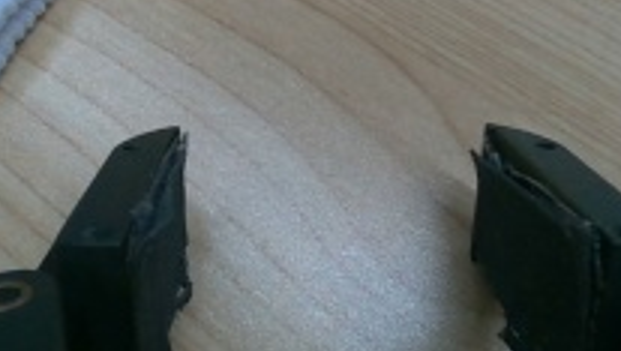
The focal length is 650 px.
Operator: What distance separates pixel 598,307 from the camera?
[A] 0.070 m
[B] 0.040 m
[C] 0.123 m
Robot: A
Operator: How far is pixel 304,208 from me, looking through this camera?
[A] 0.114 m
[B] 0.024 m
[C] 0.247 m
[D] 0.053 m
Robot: A
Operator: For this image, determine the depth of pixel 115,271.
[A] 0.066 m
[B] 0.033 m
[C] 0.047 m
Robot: A
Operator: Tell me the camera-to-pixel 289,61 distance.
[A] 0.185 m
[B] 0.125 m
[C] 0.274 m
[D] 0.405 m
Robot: B
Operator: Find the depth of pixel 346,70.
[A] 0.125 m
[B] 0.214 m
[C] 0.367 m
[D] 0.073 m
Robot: A
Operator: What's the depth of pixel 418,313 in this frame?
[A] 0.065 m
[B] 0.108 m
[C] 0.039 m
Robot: B
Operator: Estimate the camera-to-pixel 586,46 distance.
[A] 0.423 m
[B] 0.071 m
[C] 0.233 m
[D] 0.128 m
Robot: D
